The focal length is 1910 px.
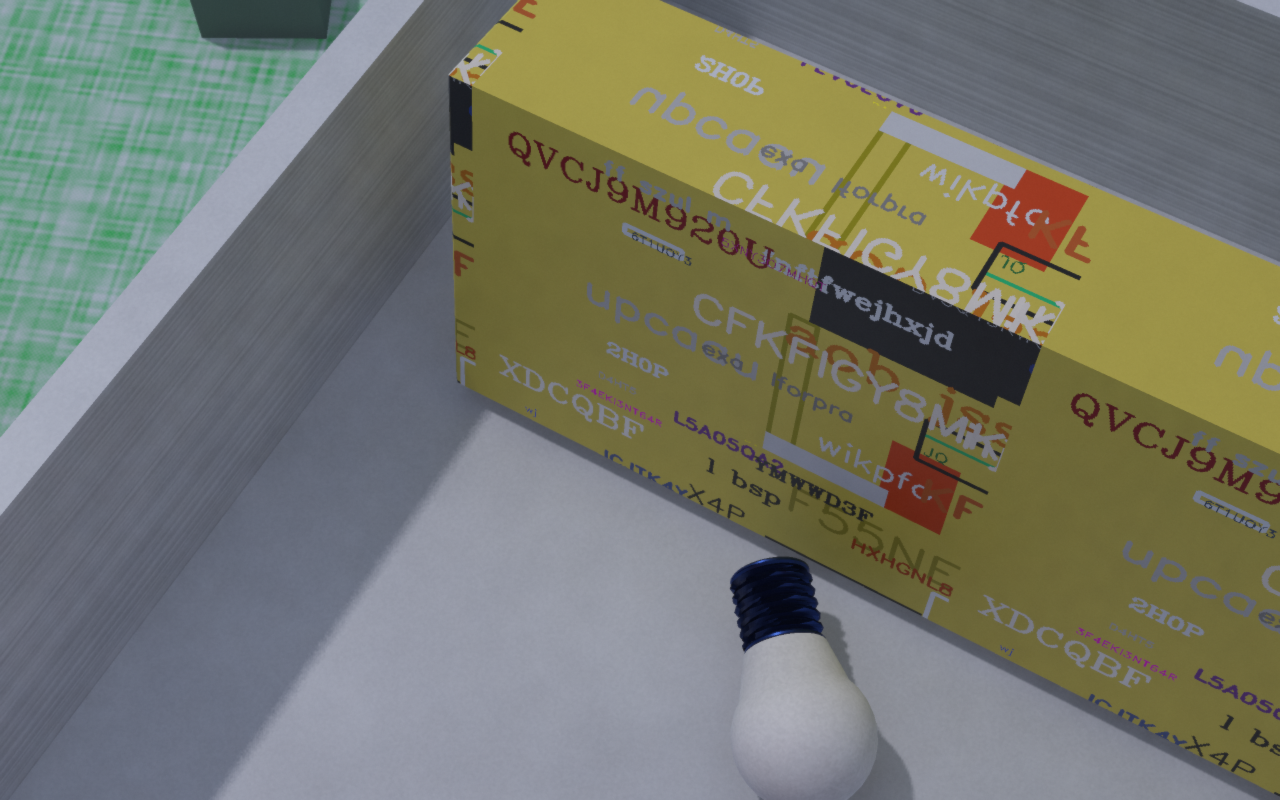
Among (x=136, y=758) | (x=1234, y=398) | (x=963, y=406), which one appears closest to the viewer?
(x=1234, y=398)

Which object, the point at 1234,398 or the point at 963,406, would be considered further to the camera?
the point at 963,406

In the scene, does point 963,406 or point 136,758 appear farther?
point 136,758

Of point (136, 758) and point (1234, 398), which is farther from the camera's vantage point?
point (136, 758)

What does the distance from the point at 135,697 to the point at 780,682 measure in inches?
5.22

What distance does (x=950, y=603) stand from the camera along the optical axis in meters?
0.384

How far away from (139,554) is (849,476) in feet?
0.468

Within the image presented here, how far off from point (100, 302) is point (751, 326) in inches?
6.71

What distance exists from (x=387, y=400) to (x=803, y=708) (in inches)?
4.87

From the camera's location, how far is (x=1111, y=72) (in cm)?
42.1

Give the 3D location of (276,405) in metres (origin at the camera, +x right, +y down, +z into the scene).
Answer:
(-0.078, 0.001, 0.411)

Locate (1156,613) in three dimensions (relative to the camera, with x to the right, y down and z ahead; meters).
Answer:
(0.095, 0.039, 0.352)

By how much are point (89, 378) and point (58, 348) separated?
0.321 ft

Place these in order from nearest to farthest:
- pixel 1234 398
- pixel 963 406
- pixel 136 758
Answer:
pixel 1234 398, pixel 963 406, pixel 136 758

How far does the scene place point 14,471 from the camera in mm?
336

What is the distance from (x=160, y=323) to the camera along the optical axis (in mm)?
351

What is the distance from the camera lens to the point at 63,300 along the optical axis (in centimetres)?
44.3

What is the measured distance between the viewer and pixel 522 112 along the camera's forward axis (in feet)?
1.130

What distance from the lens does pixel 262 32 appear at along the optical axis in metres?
0.480

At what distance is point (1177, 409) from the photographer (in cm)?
31.2

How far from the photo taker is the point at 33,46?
48.1 cm

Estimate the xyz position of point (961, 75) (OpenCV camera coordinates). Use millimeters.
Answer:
(75, -76, 448)

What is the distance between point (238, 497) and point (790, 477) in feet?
0.397
